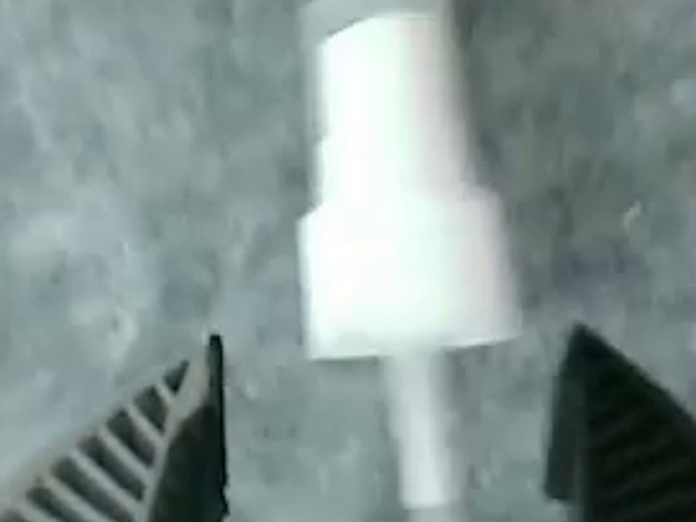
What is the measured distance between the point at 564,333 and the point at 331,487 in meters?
0.038

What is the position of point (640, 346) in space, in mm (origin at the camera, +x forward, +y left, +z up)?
(152, -39, -11)

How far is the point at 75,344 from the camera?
0.157 m

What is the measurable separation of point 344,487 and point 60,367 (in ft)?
0.138

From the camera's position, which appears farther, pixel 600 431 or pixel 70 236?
pixel 70 236

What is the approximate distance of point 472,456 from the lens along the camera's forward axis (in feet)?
0.510

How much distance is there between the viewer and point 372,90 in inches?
5.11

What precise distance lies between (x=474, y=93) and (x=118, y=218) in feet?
0.164

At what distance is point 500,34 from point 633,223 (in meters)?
0.030

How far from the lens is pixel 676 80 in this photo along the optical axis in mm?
146

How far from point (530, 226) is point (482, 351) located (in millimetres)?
18

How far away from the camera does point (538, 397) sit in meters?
0.154

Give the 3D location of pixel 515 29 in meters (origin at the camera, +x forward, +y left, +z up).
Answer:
(0.146, -0.021, 0.029)

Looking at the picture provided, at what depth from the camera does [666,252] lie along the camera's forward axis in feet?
0.492

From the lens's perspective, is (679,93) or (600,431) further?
(679,93)

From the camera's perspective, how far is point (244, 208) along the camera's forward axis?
153mm

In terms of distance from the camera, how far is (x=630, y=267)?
0.494 ft

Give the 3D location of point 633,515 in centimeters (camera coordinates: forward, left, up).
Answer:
(10.3, -2.5, -2.3)

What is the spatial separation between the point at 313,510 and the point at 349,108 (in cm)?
5.8

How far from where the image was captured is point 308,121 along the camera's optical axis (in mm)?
150
